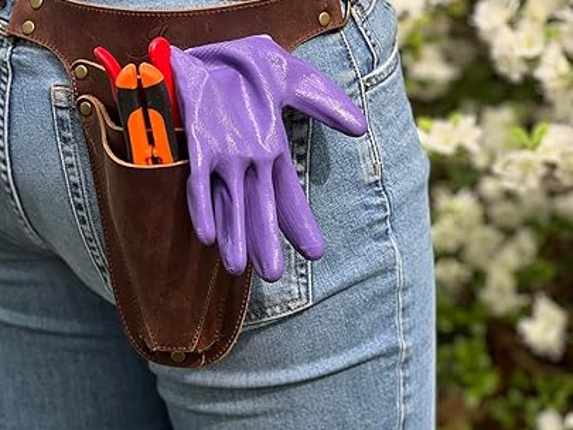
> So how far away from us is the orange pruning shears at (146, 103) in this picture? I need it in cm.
159 cm
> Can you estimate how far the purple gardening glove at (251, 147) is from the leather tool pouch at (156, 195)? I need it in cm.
8 cm
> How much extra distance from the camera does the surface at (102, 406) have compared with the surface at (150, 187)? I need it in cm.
28 cm
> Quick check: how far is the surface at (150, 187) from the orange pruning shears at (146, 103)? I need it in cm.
6 cm
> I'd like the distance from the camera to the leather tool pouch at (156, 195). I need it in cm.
161 cm
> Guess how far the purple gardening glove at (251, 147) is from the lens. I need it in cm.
158 cm
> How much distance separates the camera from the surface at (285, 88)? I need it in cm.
158 cm
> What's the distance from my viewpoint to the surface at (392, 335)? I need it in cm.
170 cm
